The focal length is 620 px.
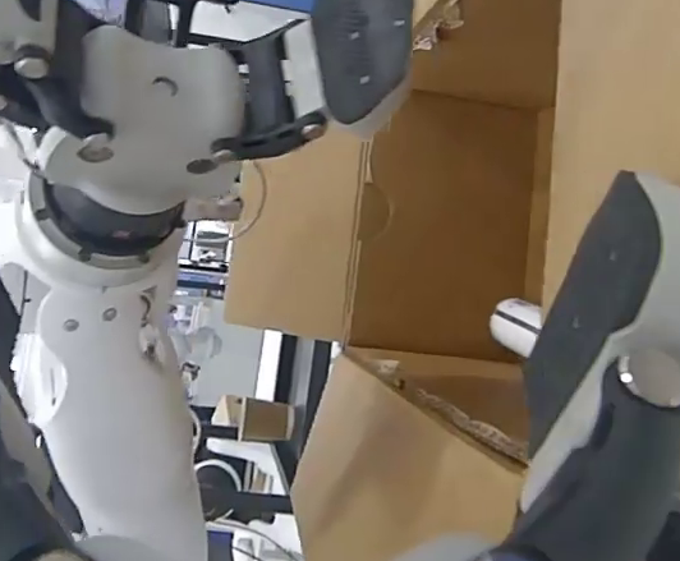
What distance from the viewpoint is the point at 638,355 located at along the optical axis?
0.079m

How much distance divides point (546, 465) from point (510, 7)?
1.090 feet

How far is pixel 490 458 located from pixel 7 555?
0.700ft

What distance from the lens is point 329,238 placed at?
1.718 feet

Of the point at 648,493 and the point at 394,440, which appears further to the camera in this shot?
the point at 394,440

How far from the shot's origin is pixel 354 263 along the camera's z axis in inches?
20.11

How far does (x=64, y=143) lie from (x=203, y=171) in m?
0.050

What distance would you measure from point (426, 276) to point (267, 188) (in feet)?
0.514

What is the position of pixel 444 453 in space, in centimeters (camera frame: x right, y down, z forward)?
(4.4, 7.5, 29.2)

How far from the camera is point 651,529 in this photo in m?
0.073

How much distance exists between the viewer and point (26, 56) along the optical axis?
16.2 cm

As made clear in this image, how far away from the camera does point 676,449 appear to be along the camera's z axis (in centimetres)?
7.7

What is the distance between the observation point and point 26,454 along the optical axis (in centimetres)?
8.0

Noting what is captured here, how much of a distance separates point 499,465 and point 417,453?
2.91 inches

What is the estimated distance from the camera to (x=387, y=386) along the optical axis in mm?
390

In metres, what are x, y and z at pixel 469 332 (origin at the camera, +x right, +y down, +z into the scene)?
(0.102, 0.045, 0.526)

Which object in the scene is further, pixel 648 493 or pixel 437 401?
pixel 437 401

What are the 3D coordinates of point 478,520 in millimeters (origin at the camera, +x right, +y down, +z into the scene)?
(49, 87, 249)

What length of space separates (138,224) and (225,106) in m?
0.072

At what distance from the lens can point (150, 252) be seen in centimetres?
28.8
